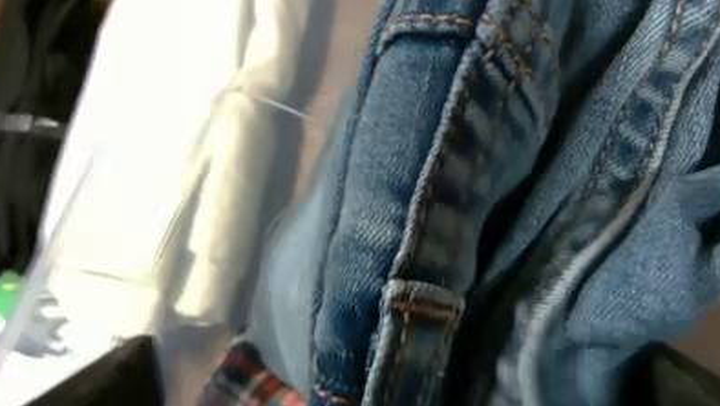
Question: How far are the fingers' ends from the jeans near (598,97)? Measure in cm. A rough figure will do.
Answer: Approximately 5 centimeters

